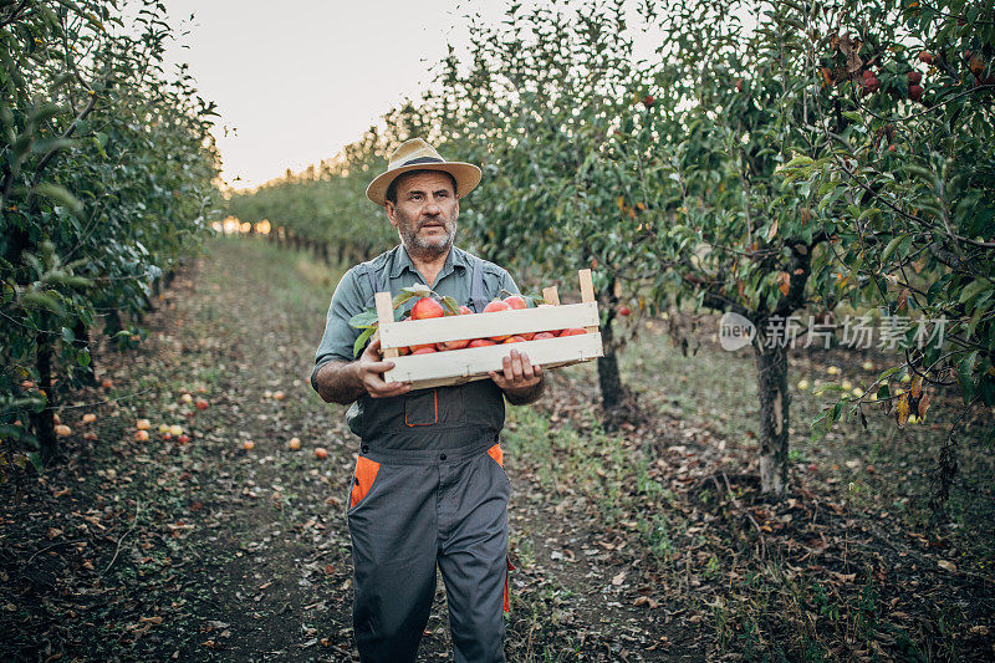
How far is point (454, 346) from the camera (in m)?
2.369
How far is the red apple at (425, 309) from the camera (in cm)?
243.4
